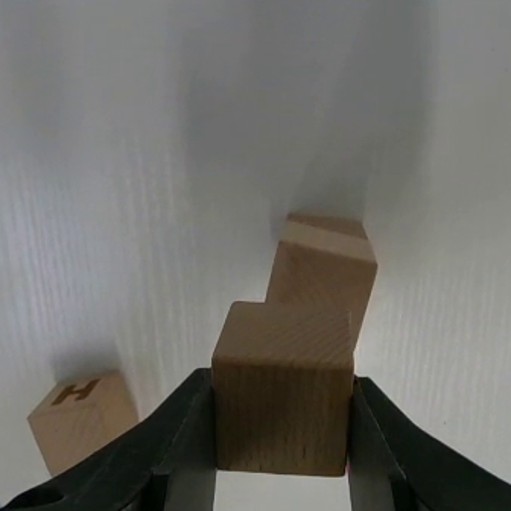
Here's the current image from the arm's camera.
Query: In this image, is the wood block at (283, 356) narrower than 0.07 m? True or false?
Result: True.
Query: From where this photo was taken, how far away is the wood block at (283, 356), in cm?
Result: 13
